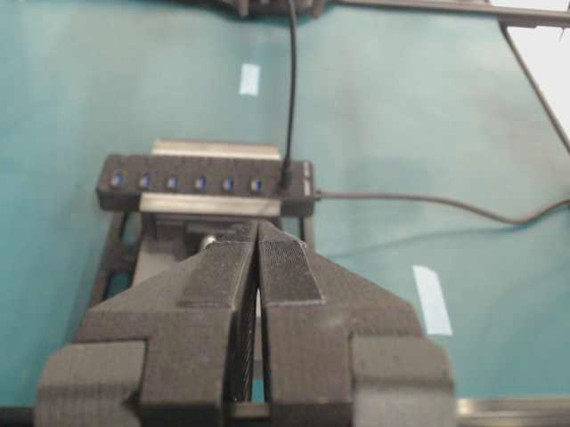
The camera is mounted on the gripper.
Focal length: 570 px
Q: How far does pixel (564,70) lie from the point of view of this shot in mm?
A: ~685 mm.
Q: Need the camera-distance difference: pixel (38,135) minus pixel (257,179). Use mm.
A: ~100 mm.
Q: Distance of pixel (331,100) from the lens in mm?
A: ~608 mm.
